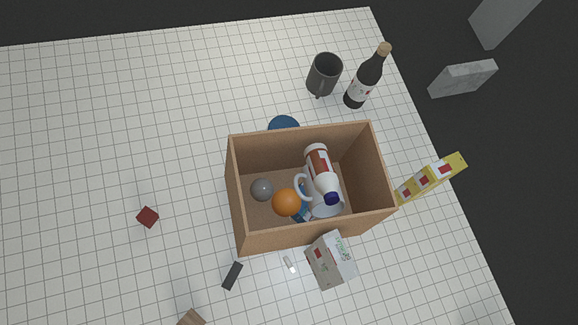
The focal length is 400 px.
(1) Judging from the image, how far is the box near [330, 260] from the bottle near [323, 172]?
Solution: Approx. 17.2 centimetres
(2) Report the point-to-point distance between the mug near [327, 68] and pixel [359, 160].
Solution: Approx. 33.1 centimetres
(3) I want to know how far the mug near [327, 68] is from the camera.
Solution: Approx. 112.0 centimetres
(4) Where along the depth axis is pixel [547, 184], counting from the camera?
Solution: Approx. 227.6 centimetres
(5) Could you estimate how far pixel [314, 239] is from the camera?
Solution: Approx. 89.4 centimetres
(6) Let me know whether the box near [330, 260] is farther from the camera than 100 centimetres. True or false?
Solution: False
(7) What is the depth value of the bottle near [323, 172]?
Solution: Approx. 80.2 centimetres
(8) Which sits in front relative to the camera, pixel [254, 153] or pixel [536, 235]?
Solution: Pixel [254, 153]
